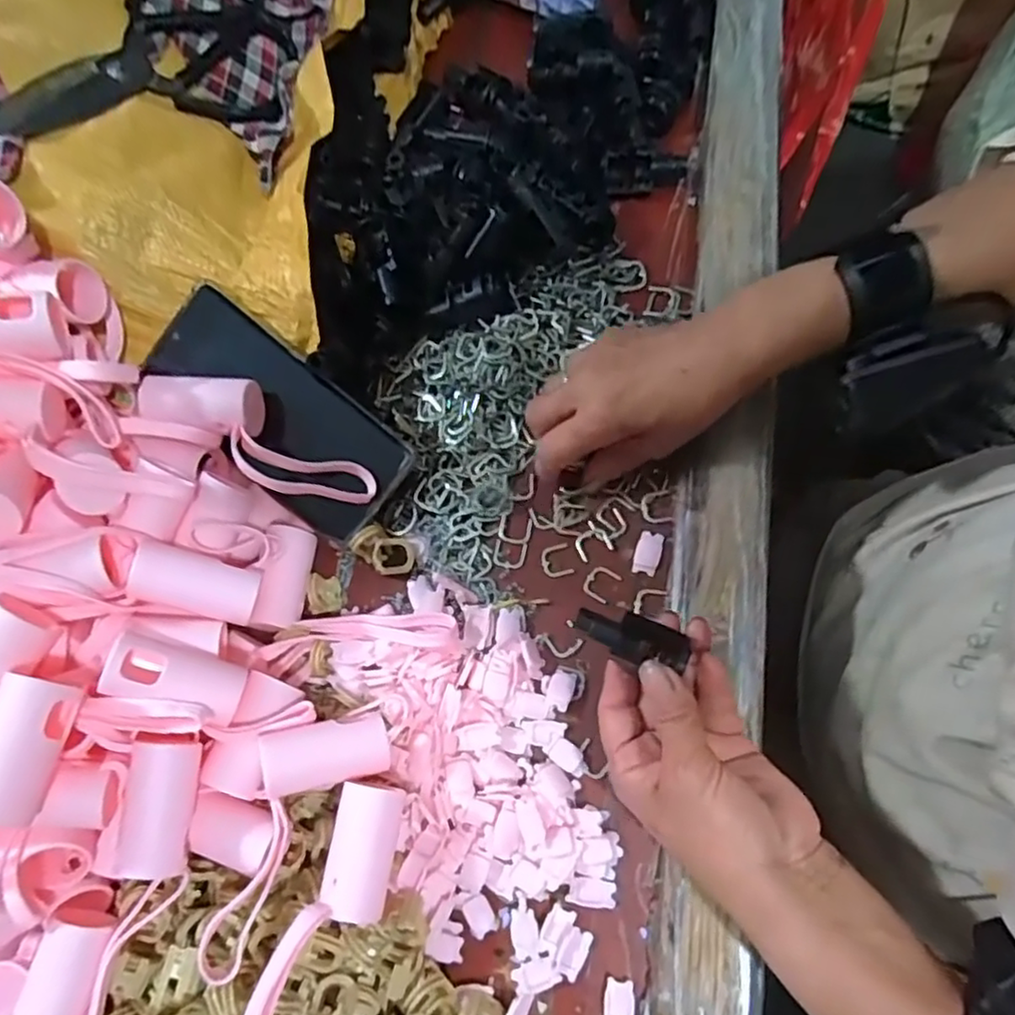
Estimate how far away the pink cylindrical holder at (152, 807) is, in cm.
31.1
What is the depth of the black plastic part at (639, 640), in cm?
30.2
